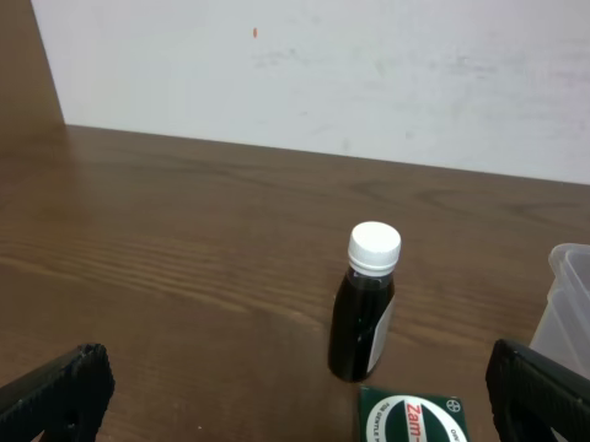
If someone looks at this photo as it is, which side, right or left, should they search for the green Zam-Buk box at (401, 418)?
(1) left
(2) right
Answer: 2
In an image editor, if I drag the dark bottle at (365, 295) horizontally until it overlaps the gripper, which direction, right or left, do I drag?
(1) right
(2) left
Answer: 2
